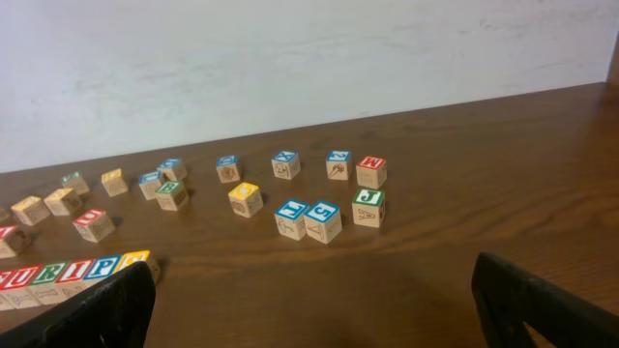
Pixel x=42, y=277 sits 31.5cm from the camera.
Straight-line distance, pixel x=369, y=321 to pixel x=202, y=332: 14.4cm.
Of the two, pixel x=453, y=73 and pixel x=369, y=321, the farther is pixel x=453, y=73.
